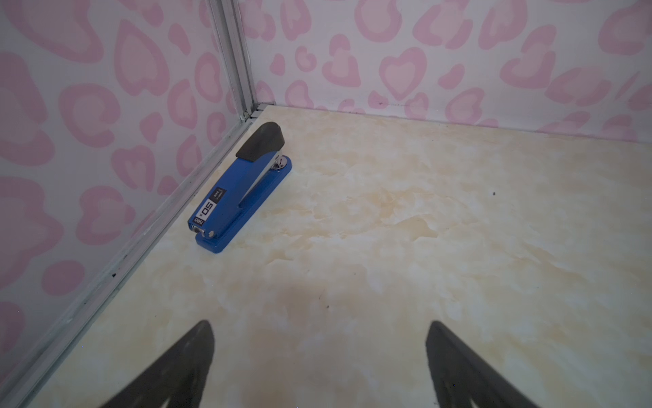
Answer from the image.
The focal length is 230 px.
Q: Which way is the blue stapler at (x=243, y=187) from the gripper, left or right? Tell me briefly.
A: Left, I think.
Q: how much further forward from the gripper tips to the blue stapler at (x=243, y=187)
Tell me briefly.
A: 0.163 meters forward.
